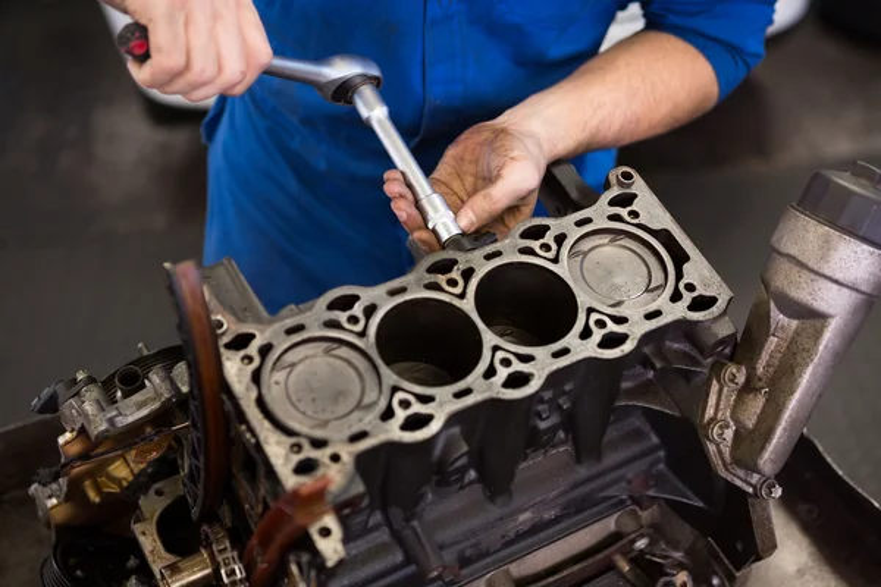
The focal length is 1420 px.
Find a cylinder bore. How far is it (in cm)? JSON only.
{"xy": [429, 342], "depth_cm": 110.5}
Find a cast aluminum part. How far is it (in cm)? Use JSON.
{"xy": [464, 348], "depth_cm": 108.8}
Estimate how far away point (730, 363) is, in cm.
115.4
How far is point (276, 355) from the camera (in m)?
1.024
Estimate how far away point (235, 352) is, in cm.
102.1
